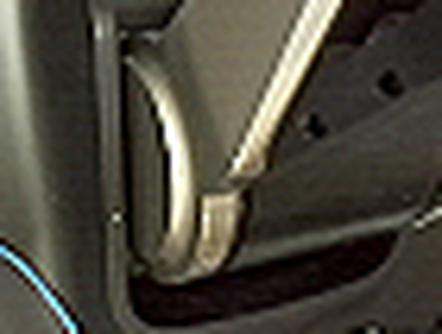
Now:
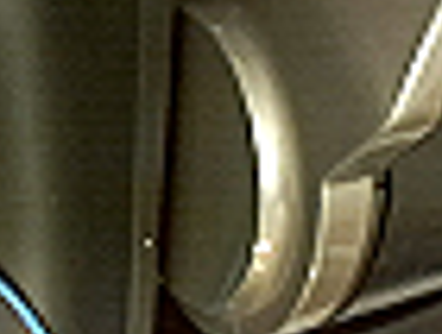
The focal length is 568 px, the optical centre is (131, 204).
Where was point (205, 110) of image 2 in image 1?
[139, 122]
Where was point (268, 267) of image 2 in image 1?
[182, 214]
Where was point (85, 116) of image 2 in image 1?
[68, 136]
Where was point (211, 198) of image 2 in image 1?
[149, 178]
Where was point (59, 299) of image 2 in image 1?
[61, 269]
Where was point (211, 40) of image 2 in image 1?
[138, 79]
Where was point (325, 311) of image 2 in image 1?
[224, 243]
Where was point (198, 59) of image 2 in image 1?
[133, 91]
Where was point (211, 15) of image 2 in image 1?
[137, 64]
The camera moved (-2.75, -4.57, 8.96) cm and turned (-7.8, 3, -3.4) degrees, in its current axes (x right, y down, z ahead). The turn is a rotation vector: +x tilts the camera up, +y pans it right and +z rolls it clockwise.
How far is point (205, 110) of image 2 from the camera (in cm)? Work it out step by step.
Match in image 1: (139, 122)
Lens distortion: small
Corrected for the turn = (139, 122) rotated by (7.8, -3, 3.4) degrees = (116, 41)
Disparity in x = 116 − 205 = -89 px
Pixels from centre = 116 − 131 = -15 px
Depth = (focal length × move right − pixels from centre × move ahead) ÷ disparity = (568 × (-2.75) − (-15) × 8.96) ÷ (-89) = (-1562 − (-134.4)) ÷ (-89) = -1427.6 ÷ (-89) = 16.0 cm
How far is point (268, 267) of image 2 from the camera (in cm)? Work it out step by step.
Match in image 1: (182, 214)
Lens distortion: small
Corrected for the turn = (182, 214) rotated by (7.8, -3, 3.4) degrees = (154, 139)
Disparity in y = 139 − 267 = -128 px
Pixels from centre = 139 − 204 = -65 px
Depth = (focal length × move down − pixels from centre × move ahead) ÷ disparity = (568 × (-4.57) − (-65) × 8.96) ÷ (-128) = (-2595.76 − (-582.4)) ÷ (-128) = -2013.36 ÷ (-128) = 15.7 cm
